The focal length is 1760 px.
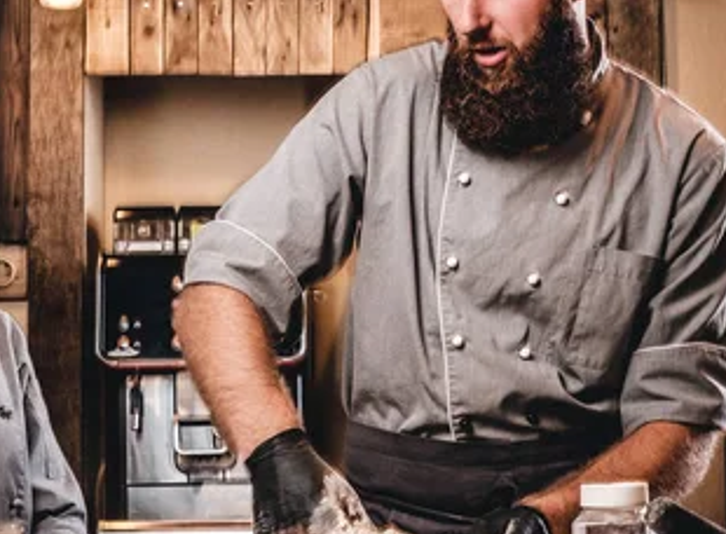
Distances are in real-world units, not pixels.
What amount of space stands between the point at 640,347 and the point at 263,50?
2650 mm

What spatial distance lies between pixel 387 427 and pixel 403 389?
63mm

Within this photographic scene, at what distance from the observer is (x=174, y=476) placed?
15.2 ft

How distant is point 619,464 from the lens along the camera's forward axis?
222 centimetres

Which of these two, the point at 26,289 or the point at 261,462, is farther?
the point at 26,289

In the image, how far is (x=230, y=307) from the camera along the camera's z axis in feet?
7.50

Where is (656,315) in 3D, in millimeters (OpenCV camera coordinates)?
(393, 64, 2376)

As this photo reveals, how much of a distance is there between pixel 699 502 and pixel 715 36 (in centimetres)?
129

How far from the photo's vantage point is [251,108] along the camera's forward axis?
525 cm

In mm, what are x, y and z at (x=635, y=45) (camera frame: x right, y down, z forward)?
(749, -608, 4887)

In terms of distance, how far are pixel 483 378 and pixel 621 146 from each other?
379mm

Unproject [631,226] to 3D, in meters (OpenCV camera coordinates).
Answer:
(0.36, -0.06, 2.41)

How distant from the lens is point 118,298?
4.67 m

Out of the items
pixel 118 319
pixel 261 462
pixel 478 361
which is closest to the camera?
pixel 261 462

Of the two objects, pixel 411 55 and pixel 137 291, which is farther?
pixel 137 291

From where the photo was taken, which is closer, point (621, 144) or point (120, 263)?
point (621, 144)

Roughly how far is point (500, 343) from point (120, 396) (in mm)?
2471

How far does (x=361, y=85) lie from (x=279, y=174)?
0.18 metres

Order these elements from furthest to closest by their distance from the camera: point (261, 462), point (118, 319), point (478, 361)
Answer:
point (118, 319), point (478, 361), point (261, 462)

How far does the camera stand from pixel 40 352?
189 inches

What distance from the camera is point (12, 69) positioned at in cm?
484

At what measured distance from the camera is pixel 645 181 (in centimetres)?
242

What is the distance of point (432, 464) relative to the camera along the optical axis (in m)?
2.35
